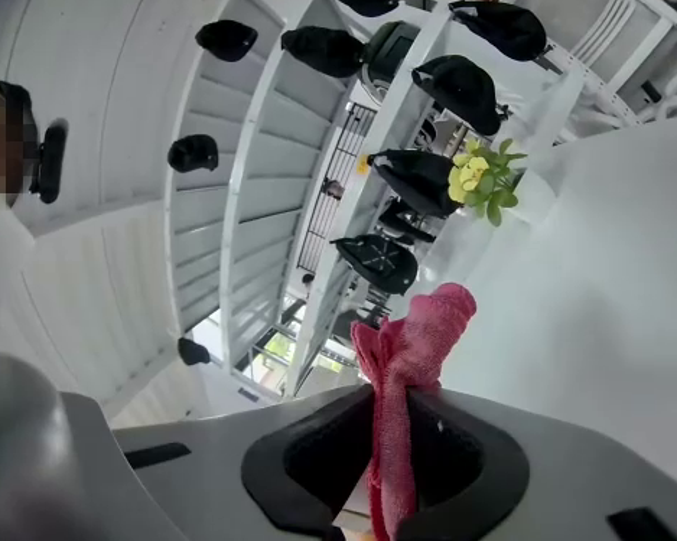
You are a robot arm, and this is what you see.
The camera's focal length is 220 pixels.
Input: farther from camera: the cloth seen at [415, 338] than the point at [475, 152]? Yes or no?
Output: No
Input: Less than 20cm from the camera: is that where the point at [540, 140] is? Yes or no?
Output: No
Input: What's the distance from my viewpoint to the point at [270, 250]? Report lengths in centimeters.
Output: 123.6cm
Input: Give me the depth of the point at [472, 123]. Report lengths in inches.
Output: 15.5in
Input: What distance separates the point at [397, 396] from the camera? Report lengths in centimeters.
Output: 7.2cm
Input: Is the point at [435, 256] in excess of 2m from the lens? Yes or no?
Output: No
